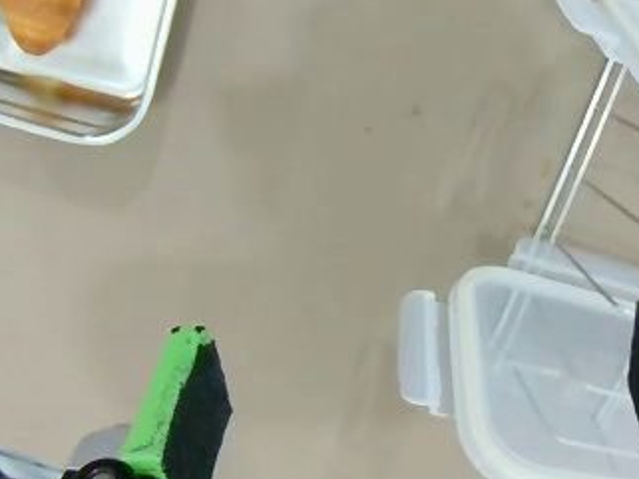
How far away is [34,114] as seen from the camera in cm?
35.3

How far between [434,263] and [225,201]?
0.12m

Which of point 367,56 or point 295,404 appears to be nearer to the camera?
point 367,56

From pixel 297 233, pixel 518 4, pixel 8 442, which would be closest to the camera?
pixel 518 4

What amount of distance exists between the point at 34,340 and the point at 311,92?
0.22 m

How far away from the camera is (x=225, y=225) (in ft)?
1.25

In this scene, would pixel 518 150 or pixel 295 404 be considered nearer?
pixel 518 150

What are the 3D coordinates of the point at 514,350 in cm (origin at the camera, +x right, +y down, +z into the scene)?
(9.0, 5.3, 32.9)

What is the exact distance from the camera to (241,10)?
1.134 feet

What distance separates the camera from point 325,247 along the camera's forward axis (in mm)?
384

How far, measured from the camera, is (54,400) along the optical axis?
0.42m

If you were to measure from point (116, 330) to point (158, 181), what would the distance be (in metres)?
0.09

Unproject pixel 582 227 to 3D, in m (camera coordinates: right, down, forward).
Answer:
(0.145, -0.005, 0.381)

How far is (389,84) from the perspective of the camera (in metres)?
0.36

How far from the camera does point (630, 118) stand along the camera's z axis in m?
0.36

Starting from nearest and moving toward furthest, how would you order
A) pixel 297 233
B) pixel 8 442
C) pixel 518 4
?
pixel 518 4, pixel 297 233, pixel 8 442

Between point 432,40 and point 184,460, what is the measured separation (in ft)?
0.94

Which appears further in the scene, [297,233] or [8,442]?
[8,442]

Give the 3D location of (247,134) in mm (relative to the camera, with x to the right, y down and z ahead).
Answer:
(-37, -53, 366)

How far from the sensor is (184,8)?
0.34 meters

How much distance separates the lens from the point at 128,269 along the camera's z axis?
389 millimetres

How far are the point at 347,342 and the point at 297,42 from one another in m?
0.17
